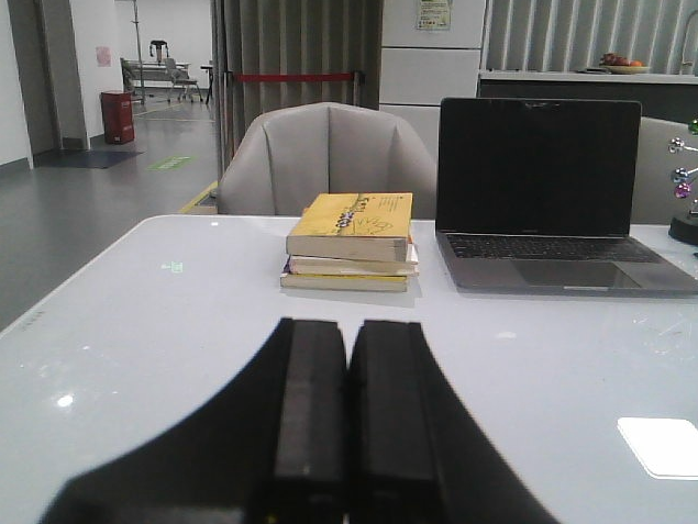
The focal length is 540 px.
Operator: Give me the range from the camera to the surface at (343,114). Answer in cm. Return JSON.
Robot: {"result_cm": 119.6}
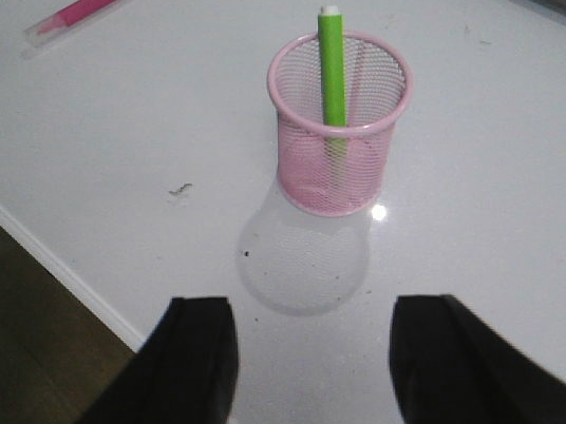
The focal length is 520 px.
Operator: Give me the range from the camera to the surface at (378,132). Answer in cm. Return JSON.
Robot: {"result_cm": 30.0}
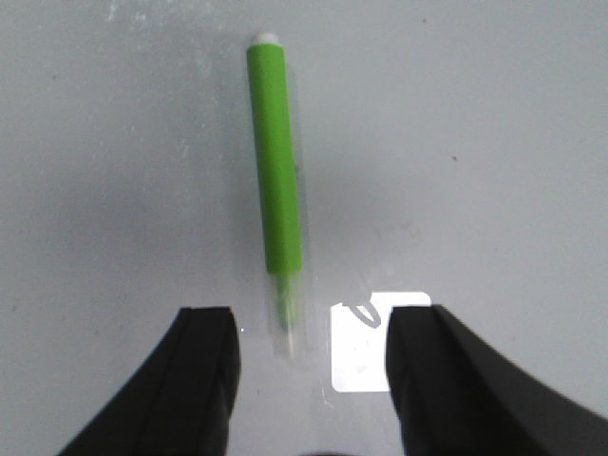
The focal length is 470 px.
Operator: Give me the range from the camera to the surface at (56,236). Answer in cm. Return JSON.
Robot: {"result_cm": 21.0}
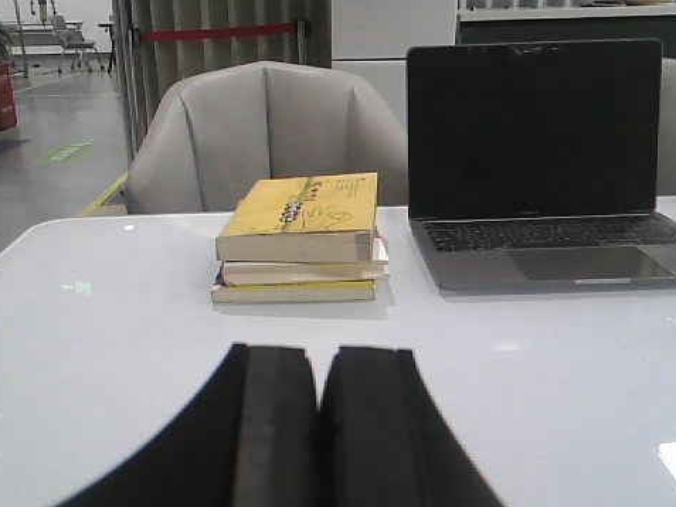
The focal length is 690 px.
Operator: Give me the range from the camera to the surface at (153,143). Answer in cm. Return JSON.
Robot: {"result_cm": 113.2}
